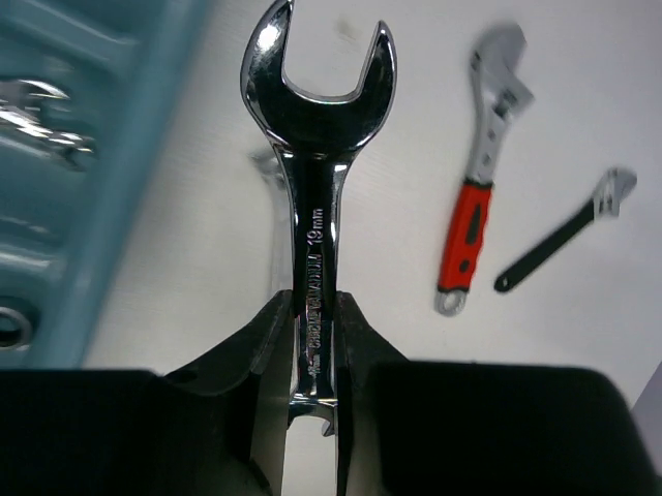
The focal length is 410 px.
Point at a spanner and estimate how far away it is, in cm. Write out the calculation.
Pixel: (502, 97)
Edge pixels: (472, 277), (509, 25)
Apparent size = √((509 − 472)² + (277 − 25)²) = 255 px
True size ≈ 21.2 cm
Distance from the camera = focal length × true size / apparent size = 410 × 21.2 / 255 = 34.1 cm
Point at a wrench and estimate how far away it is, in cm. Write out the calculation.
Pixel: (617, 183)
Edge pixels: (519, 284), (633, 173)
Apparent size = √((633 − 519)² + (284 − 173)²) = 159 px
True size ≈ 17.1 cm
Distance from the camera = focal length × true size / apparent size = 410 × 17.1 / 159 = 44.1 cm
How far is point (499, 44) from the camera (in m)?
0.310
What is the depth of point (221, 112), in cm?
27.0
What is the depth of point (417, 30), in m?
0.297
